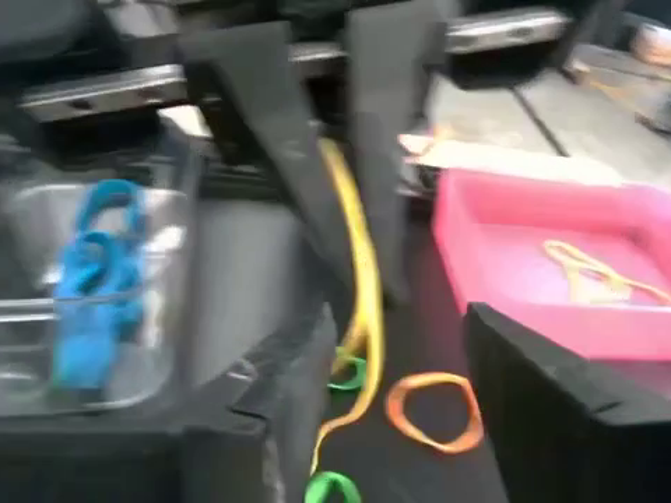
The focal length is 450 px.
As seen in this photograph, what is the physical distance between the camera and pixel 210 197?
450mm

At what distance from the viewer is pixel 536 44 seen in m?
0.162

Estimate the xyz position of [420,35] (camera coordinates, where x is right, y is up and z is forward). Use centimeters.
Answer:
(2.3, 5.8, 11.9)

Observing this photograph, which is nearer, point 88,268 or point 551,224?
point 88,268

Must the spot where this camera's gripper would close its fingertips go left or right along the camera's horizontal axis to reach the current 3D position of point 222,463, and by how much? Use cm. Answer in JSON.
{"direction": "left", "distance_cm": 2.8}

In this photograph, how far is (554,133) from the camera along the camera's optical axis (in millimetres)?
2955

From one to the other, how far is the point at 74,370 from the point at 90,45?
184 millimetres

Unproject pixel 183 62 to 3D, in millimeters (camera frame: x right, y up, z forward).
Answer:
(-38, 48, 116)

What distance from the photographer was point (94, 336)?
27.0cm

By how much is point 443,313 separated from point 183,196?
25.8cm

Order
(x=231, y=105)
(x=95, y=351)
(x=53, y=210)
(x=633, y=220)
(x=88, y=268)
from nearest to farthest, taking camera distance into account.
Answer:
(x=231, y=105), (x=95, y=351), (x=88, y=268), (x=53, y=210), (x=633, y=220)

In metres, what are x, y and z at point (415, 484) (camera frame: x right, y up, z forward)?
(0.047, -0.136, 0.262)

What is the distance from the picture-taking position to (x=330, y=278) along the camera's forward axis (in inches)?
15.14

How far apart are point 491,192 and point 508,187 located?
0.017m

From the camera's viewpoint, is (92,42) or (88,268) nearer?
(92,42)

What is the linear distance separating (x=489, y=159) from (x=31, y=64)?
0.556 m

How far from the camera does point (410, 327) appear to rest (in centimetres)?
35.4

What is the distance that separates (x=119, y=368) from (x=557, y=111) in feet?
12.153

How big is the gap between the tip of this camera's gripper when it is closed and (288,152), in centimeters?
5.4

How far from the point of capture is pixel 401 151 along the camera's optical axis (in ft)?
0.398

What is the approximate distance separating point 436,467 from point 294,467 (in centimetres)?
23.4

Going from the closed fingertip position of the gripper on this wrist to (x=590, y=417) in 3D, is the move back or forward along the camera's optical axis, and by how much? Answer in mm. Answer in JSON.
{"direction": "back", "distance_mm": 50}

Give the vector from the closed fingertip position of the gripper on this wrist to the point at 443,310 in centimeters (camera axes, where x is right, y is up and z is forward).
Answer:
(7.3, -3.2, 26.5)

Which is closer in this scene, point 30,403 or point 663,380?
point 30,403

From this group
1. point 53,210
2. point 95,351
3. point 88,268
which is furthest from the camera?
point 53,210

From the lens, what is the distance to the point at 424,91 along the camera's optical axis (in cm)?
13.6

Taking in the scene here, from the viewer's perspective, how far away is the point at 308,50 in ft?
0.454
